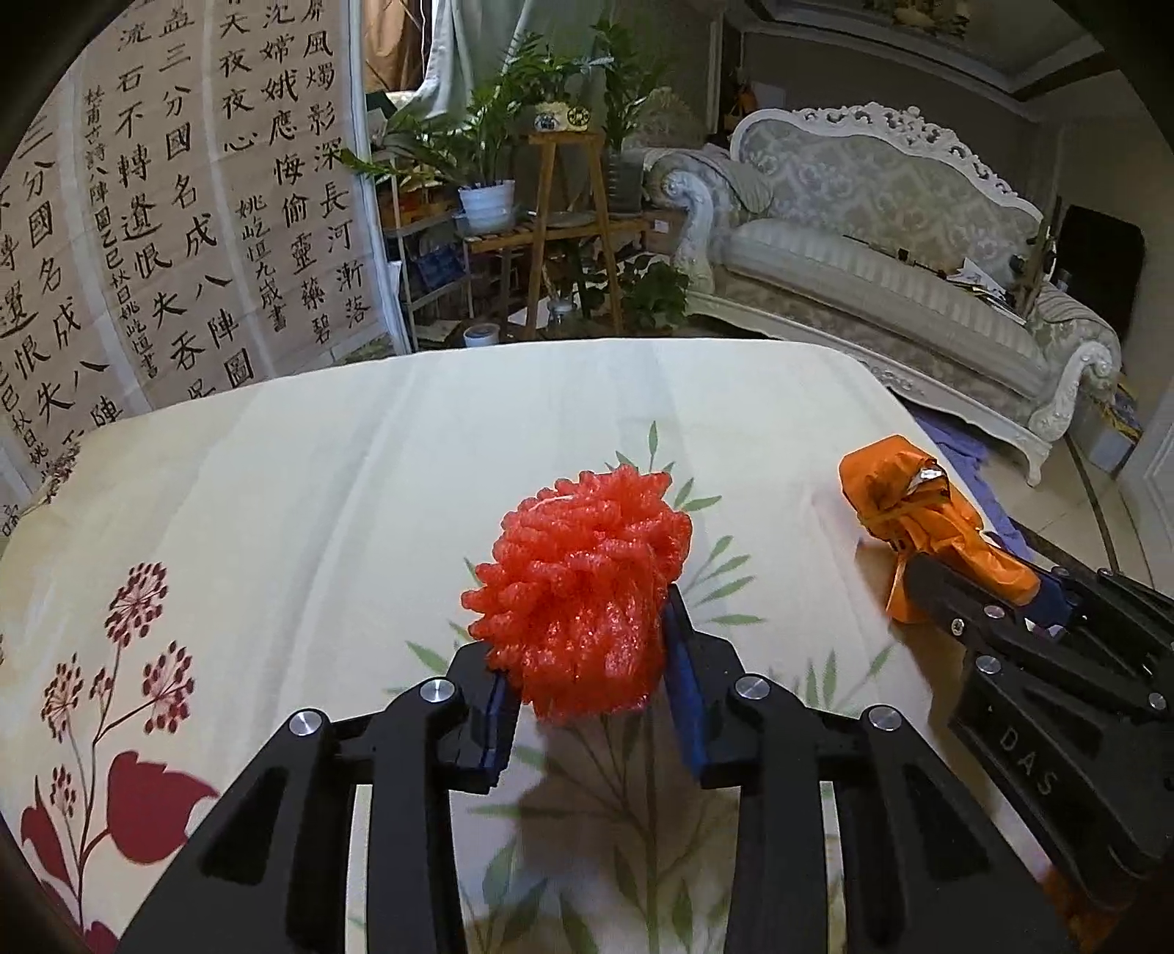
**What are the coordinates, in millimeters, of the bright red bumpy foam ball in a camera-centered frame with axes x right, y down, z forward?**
(-1, 14, 95)

